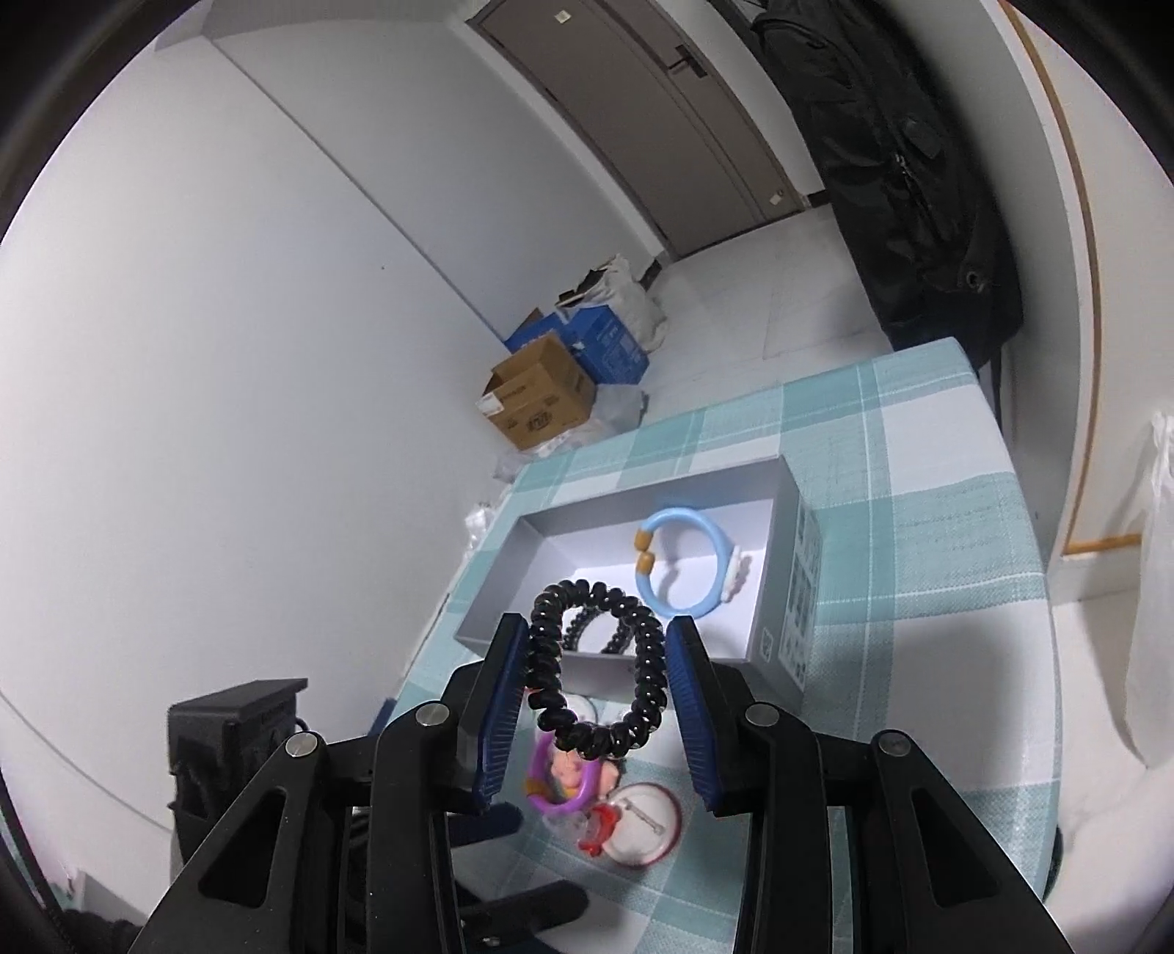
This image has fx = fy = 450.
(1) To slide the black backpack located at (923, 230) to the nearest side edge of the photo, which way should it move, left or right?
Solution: right
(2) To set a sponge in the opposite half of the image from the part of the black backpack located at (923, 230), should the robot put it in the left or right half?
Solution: left
